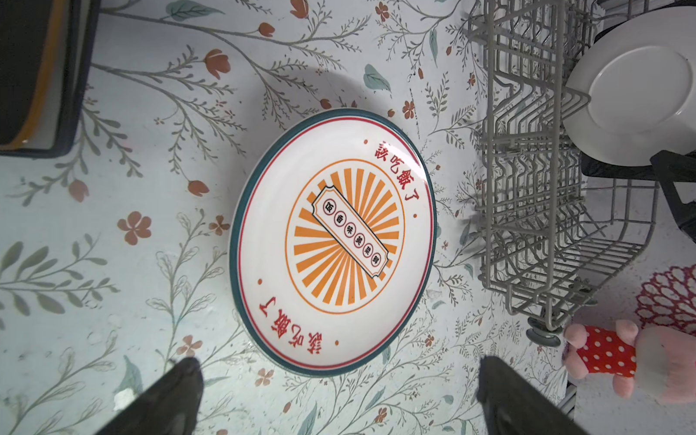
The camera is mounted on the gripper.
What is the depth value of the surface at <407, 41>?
25 centimeters
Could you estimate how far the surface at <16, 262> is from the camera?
14 centimeters
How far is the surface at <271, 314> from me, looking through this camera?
19 centimeters
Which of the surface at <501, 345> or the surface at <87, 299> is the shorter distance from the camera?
the surface at <87, 299>
